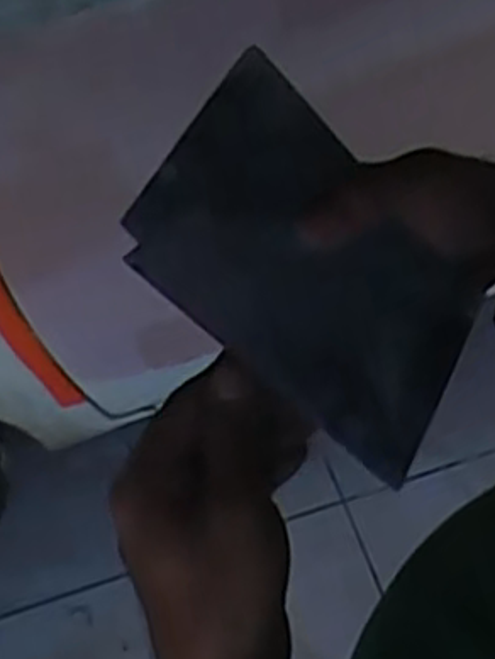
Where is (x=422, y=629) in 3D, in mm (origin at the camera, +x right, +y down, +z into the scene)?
(76, 130, 430)

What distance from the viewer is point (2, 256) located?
1.06 metres

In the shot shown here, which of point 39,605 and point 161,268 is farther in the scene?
point 39,605

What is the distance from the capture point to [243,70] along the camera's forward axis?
41.9 cm

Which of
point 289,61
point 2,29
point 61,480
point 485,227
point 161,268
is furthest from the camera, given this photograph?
point 61,480

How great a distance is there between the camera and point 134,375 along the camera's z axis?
4.273 ft

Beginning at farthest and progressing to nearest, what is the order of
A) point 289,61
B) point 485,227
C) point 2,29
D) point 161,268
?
point 289,61 → point 2,29 → point 485,227 → point 161,268

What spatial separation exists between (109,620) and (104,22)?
3.196 ft

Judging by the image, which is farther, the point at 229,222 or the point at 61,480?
the point at 61,480

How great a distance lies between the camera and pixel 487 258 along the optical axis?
451 mm

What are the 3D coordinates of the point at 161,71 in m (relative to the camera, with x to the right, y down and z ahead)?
(-0.080, -0.243, 0.982)

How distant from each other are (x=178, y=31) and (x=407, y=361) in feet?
2.00

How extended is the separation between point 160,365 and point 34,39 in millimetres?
548

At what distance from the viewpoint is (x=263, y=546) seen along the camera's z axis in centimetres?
38.4

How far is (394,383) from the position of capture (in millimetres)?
421

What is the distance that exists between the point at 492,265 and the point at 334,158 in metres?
0.09

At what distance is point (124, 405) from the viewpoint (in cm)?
134.0

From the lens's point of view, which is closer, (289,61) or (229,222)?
(229,222)

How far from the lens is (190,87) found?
3.359 ft

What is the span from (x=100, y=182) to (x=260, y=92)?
66.1 cm

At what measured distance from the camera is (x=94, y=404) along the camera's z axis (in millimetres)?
1311

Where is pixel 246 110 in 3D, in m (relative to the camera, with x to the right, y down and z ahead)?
(0.000, -0.087, 0.411)

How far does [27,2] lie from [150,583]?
62.6 cm
